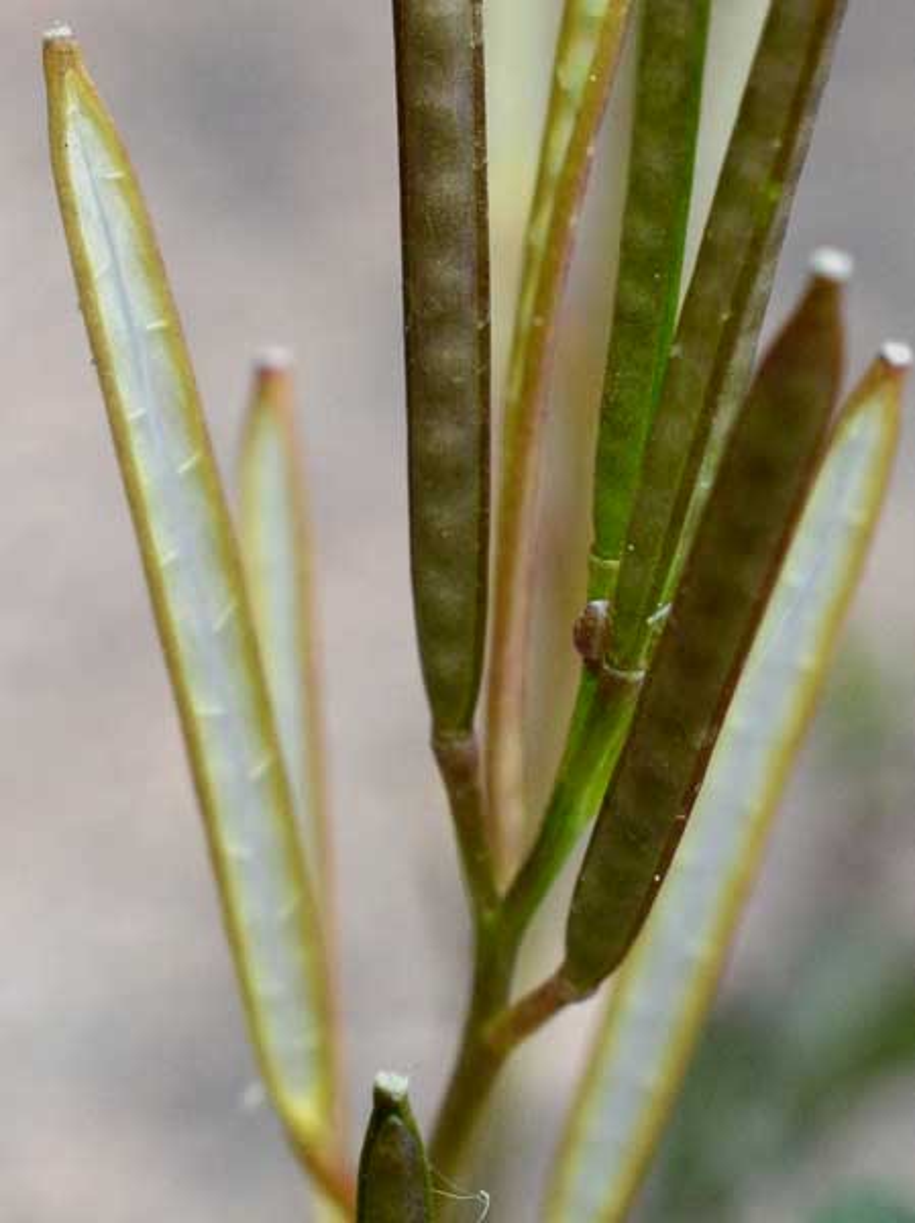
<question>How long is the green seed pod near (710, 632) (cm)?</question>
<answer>~1.0 cm</answer>
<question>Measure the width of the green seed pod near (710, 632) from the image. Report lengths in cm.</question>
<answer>~0.1 cm</answer>
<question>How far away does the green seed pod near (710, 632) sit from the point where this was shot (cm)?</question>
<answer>~4.4 cm</answer>
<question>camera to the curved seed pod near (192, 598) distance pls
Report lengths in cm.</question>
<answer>~5.3 cm</answer>
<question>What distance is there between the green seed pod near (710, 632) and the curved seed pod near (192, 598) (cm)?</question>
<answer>~1.2 cm</answer>
